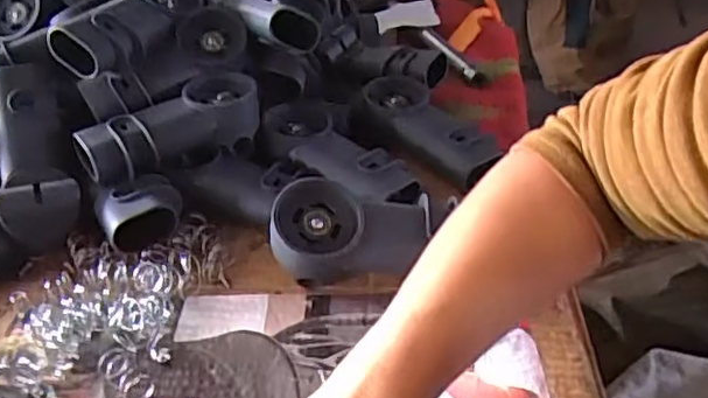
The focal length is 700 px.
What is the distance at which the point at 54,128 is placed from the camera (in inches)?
23.26

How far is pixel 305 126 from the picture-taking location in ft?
2.194

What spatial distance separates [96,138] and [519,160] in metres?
0.353

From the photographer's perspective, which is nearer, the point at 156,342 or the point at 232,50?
the point at 156,342

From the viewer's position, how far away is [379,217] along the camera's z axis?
21.02 inches

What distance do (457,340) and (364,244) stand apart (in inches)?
7.71

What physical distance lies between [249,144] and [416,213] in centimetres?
17.3

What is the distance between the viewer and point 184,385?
466 mm

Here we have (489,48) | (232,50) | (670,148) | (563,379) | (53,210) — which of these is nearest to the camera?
(670,148)

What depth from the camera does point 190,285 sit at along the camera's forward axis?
21.40 inches

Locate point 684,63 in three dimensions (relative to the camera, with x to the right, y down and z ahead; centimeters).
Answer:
(14.4, -6.0, 31.3)

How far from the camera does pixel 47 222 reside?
1.839 feet

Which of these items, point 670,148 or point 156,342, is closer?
point 670,148

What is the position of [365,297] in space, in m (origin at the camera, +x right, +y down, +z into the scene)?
(0.008, 0.074, 0.536)

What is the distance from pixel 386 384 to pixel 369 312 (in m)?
0.230

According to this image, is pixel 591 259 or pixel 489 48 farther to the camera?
pixel 489 48

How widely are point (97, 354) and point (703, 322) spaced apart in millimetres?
871

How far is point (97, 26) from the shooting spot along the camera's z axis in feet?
1.865

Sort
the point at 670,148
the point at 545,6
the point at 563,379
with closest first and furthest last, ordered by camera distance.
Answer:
the point at 670,148, the point at 563,379, the point at 545,6

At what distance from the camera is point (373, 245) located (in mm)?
515

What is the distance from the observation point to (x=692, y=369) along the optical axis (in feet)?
2.605

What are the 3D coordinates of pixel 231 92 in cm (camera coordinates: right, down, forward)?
(-11.4, -9.9, 64.0)

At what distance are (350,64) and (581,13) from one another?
204.1cm
